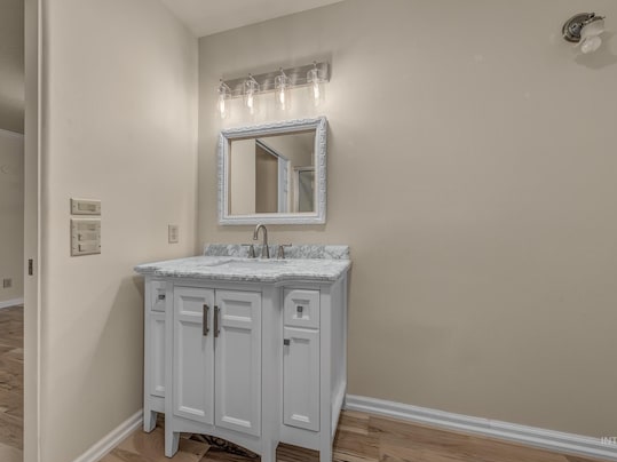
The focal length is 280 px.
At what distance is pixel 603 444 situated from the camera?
4.06ft

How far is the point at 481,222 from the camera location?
1.42m

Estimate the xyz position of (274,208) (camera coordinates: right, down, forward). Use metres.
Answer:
(-0.21, -0.14, 1.81)

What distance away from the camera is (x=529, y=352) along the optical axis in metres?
1.35

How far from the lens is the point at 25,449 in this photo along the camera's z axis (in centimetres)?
117

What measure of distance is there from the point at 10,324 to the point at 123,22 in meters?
3.57

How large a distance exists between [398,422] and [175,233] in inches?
67.8

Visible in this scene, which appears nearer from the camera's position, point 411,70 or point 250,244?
point 411,70

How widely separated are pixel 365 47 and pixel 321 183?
82 cm

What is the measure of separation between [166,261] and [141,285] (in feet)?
0.58

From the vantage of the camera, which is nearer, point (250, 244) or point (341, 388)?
point (341, 388)

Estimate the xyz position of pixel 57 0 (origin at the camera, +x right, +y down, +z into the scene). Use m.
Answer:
(-1.01, -0.93, 1.21)

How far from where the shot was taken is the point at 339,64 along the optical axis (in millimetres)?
1689

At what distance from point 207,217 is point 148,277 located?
637 millimetres

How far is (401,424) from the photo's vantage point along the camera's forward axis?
1508mm

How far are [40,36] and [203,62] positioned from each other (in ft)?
3.26

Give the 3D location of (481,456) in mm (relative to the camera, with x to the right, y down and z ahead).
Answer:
(812, 1058, 1273)

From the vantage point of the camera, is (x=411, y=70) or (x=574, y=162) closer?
(x=574, y=162)

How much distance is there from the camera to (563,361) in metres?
1.30

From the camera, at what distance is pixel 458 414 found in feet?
4.74

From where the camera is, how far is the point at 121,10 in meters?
1.52
